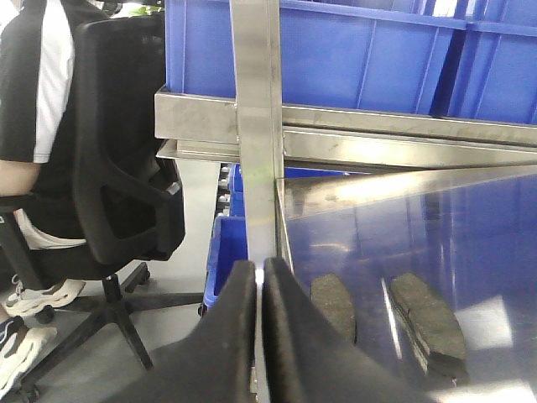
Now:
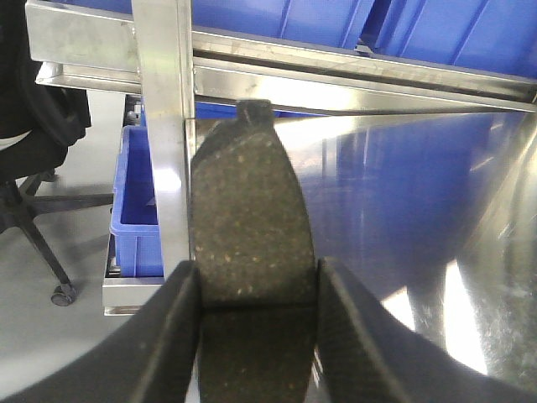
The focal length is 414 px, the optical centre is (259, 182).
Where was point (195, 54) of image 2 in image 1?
[283, 124]
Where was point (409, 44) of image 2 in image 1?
[480, 108]
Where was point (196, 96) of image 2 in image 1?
[285, 158]
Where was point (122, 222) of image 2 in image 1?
[215, 294]
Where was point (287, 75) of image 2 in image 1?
[365, 136]
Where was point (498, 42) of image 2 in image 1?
out of view
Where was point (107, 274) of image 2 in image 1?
hidden
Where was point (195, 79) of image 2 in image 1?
[285, 142]
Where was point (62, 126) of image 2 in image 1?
[163, 220]
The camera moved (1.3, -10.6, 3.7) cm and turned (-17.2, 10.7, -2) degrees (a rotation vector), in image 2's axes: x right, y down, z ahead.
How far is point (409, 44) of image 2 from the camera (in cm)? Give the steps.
Match in image 1: (480, 108)
Lens distortion: small
Without the rotation = (480, 108) rotated by (17.2, -10.7, 2) degrees = (409, -13)
Parallax in y = -13 − 44 = -57 px
Pixels from centre = -13 − 182 = -195 px
Depth = (focal length × move down − pixels from centre × move ahead) ÷ parallax = (414 × (-10.6) − (-195) × 3.7) ÷ (-57) = (-4388.4 − (-721.5)) ÷ (-57) = -3666.9 ÷ (-57) = 64.3 cm
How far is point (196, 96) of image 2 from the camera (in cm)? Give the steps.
Match in image 1: (285, 158)
Lens distortion: small
Without the rotation = (285, 158) rotated by (17.2, -10.7, 2) degrees = (209, 26)
Parallax in y = 26 − 96 = -70 px
Pixels from centre = 26 − 182 = -156 px
Depth = (focal length × move down − pixels from centre × move ahead) ÷ parallax = (414 × (-10.6) − (-156) × 3.7) ÷ (-70) = (-4388.4 − (-577.2)) ÷ (-70) = -3811.2 ÷ (-70) = 54.4 cm
